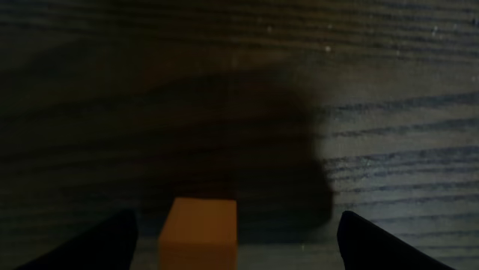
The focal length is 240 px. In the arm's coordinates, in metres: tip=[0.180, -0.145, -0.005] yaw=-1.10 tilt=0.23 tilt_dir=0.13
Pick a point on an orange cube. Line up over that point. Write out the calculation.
Orange cube: at (199, 232)
Going straight down, the gripper lands at: (234, 225)
Error right in the image ~ -0.012 m
Error up in the image ~ 0.004 m
Image right, in the arm's axes = (cos(yaw), sin(yaw)) = (cos(-1.10), sin(-1.10)) = (0.454, -0.891)
Image up, in the arm's axes = (-sin(yaw), cos(yaw)) = (0.891, 0.454)
Move = error right * image right + error up * image up = -0.012 * (0.454, -0.891) + 0.004 * (0.891, 0.454) = (-0.002, 0.013) m
New position = tip + move = (0.180, -0.145) + (-0.002, 0.013) = (0.178, -0.132) m
Length of the move = sqrt((-0.002)**2 + 0.013**2) = 0.013 m
Lined up already (within 0.02 m)? 0.013 < 0.02, so yes
